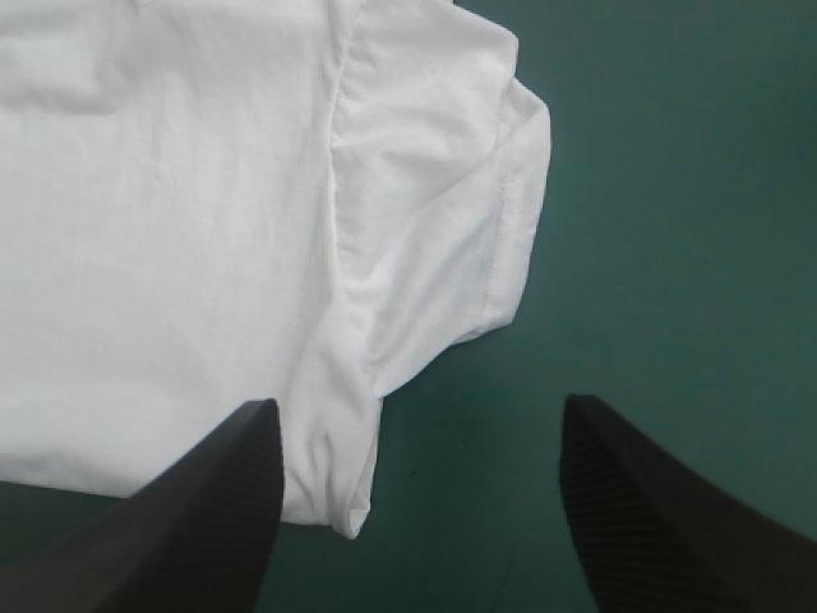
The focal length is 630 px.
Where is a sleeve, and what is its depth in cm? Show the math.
Pixel: (441, 143)
Endpoints: (333, 197), (541, 197)
Apparent size = 541 − 333 = 208 px
True size ≈ 9.7 cm
Distance from the camera = focal length × true size ÷ apparent size = 630 × 9.7 ÷ 208 = 29.4 cm
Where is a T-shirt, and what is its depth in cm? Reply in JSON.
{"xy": [268, 198], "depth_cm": 30.8}
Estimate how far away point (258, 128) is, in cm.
31.4
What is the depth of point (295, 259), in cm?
30.2
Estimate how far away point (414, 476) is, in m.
0.301
